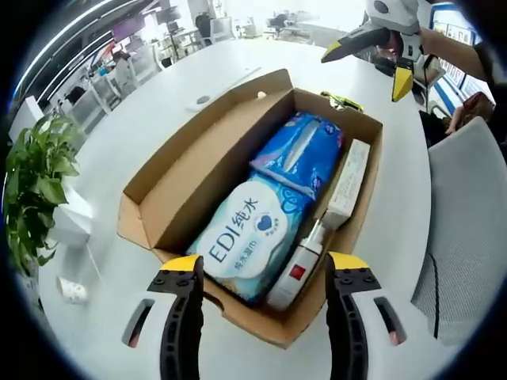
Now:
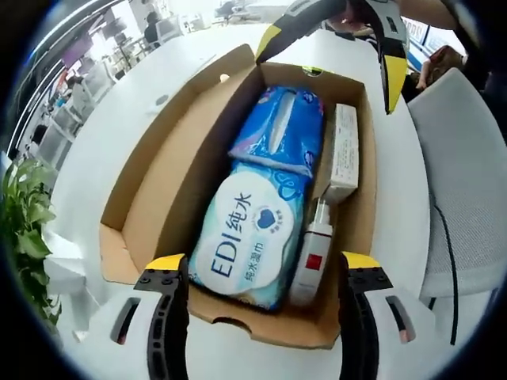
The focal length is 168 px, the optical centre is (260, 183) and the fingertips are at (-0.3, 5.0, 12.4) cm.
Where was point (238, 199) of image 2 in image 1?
[246, 202]
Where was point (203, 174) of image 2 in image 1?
[225, 174]
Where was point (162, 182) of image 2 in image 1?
[187, 172]
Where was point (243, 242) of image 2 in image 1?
[241, 237]
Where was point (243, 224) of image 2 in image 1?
[245, 223]
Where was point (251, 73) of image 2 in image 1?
[285, 96]
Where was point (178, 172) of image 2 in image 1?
[205, 168]
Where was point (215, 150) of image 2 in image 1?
[240, 156]
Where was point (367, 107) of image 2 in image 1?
[379, 146]
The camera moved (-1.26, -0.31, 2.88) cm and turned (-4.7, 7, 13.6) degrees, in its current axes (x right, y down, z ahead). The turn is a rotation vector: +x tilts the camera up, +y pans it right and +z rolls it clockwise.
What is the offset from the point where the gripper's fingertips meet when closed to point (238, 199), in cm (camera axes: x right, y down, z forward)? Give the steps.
Same point in image 1: (246, 202)
Lens distortion: small
Corrected for the turn = (246, 202) rotated by (4.7, -7, -13.6) degrees = (229, 194)
Shift in x = 229 - 238 = -9 px, too small to triangulate
Depth by eye ~ 14.4 cm
Right of the camera = (x - centre x) * depth / focal length = (238 - 260) * 14.4 / 168 = -1.9 cm
Down from the camera = (y - centre y) * depth / focal length = (199 - 183) * 14.4 / 168 = 1.4 cm
Offset = (right, down, depth) - fingertips = (-1.9, 1.4, 14.4) - (-0.3, 5.0, 12.4) = (-1.6, -3.6, 2.0) cm
Is that point where the fingertips would close? no
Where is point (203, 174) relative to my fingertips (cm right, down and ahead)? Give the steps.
Same point in image 1: (225, 174)
Lens distortion: small
Corrected for the turn = (225, 174) rotated by (4.7, -7, -13.6) degrees = (200, 171)
Shift in x = 200 - 203 = -3 px, too small to triangulate
Depth by eye ~ 15.0 cm
Right of the camera ~ -5.3 cm
Down from the camera ~ -0.8 cm
Offset = (right, down, depth) - fingertips = (-5.3, -0.8, 15.0) - (-0.3, 5.0, 12.4) = (-5.0, -5.8, 2.6) cm
Is that point where the fingertips would close? no
